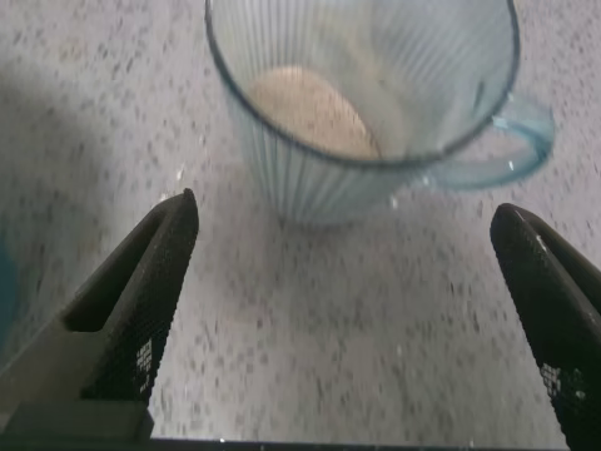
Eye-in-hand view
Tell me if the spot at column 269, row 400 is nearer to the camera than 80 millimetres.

no

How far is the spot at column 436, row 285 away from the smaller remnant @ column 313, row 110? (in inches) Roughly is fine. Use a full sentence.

The estimated distance from the smaller remnant @ column 313, row 110 to the spot at column 436, row 285 is 4 inches.

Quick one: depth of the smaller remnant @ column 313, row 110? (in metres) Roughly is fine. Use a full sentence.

The distance between the lens and the smaller remnant @ column 313, row 110 is 0.21 metres.

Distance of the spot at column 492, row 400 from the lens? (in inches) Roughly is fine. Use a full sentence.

The spot at column 492, row 400 lies at roughly 8 inches from the camera.

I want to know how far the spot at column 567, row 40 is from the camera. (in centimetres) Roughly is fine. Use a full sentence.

From the viewpoint of this photo, the spot at column 567, row 40 is 24 centimetres away.

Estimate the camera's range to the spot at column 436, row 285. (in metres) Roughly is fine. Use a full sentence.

From the lens, the spot at column 436, row 285 is about 0.20 metres away.

